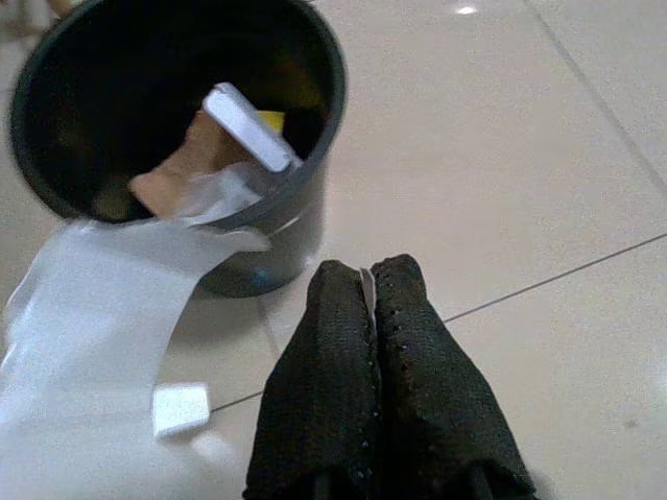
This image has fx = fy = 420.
depth to the point at (299, 38): 362 mm.
the point at (341, 313)/the point at (659, 309) farther from lens: The point at (659, 309).
the point at (216, 395) camera distance: 489 mm.
